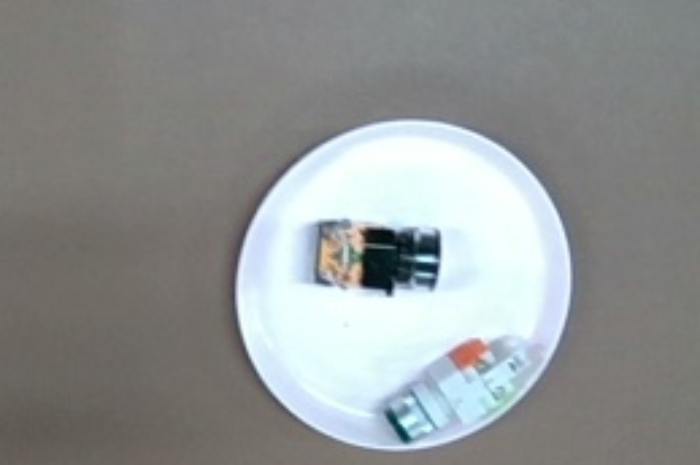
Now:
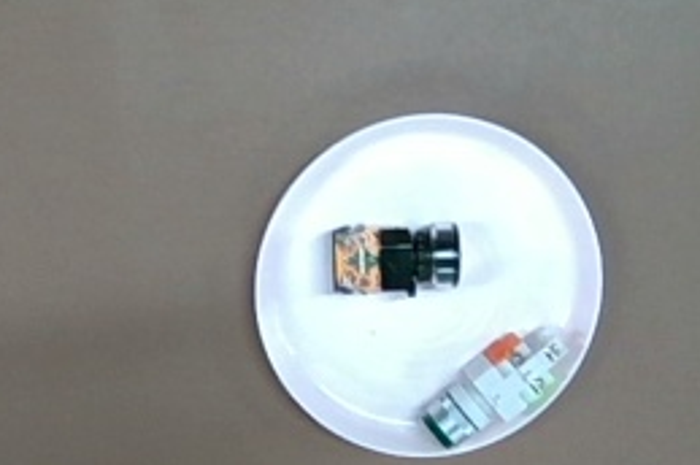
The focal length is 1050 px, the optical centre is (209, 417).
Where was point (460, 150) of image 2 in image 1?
[451, 157]
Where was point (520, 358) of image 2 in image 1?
[484, 365]
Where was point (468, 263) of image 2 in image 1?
[446, 269]
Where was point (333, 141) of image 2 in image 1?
[329, 136]
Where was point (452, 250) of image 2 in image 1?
[433, 255]
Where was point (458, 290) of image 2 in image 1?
[433, 294]
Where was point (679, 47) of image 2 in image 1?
[669, 82]
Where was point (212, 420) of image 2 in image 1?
[180, 393]
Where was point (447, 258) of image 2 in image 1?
[427, 262]
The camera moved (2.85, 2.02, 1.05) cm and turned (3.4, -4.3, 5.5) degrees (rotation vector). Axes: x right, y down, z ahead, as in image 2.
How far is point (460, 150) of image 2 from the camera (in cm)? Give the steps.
In image 1: (451, 157)
Lens distortion: small
Without the rotation = (451, 157) rotated by (-3.4, 4.3, -5.5) degrees = (508, 192)
Shift in x = 508 - 460 = 48 px
Pixels from centre = 508 - 209 = 299 px
Depth = (focal length * move right - pixels from centre * move ahead) / shift = (1050 * 2.85 - 299 * 1.05) / 48 = (2992.5 - 313.95) / 48 = 2678.55 / 48 = 55.8 cm
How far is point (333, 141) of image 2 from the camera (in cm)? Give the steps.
In image 1: (329, 136)
Lens distortion: small
Without the rotation = (329, 136) rotated by (-3.4, 4.3, -5.5) degrees = (383, 185)
Shift in x = 383 - 333 = 50 px
Pixels from centre = 383 - 209 = 174 px
Depth = (focal length * move right - pixels from centre * move ahead) / shift = (1050 * 2.85 - 174 * 1.05) / 50 = (2992.5 - 182.7) / 50 = 2809.8 / 50 = 56.2 cm
